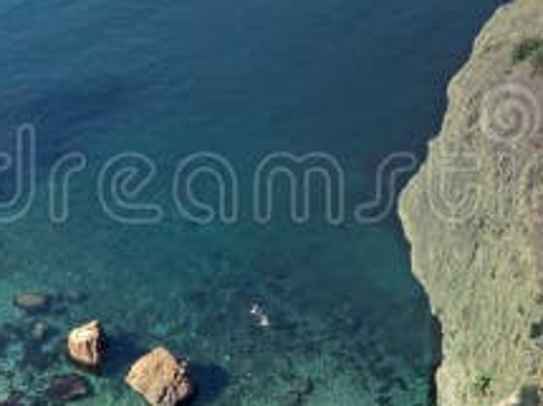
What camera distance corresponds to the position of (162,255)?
6112 centimetres

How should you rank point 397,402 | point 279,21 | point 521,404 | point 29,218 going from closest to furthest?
point 521,404 < point 397,402 < point 29,218 < point 279,21

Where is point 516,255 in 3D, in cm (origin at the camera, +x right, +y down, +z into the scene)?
(1026, 222, 5605)

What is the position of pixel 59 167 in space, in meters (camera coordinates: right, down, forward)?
(-10.54, -1.79, 67.98)

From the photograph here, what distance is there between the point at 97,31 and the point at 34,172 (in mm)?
13961

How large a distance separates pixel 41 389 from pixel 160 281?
8.36 metres

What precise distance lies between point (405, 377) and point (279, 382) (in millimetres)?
5111

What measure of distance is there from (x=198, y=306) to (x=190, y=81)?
1957 cm

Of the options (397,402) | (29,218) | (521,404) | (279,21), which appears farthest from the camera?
(279,21)

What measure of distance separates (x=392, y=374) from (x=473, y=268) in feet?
20.3

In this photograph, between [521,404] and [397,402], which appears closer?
[521,404]

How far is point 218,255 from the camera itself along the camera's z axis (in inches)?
2399

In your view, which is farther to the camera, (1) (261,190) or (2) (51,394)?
(1) (261,190)

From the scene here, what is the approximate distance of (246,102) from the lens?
2834 inches

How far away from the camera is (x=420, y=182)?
6376 cm

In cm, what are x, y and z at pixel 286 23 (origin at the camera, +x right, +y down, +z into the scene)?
(90, -1047, 7843)

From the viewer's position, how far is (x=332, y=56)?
2962 inches

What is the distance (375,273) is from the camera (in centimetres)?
5975

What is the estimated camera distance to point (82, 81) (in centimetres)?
7448

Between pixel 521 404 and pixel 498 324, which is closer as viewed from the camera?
pixel 521 404

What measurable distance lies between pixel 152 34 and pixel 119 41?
196cm

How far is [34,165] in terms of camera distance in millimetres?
68172

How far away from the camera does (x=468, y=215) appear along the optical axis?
195ft
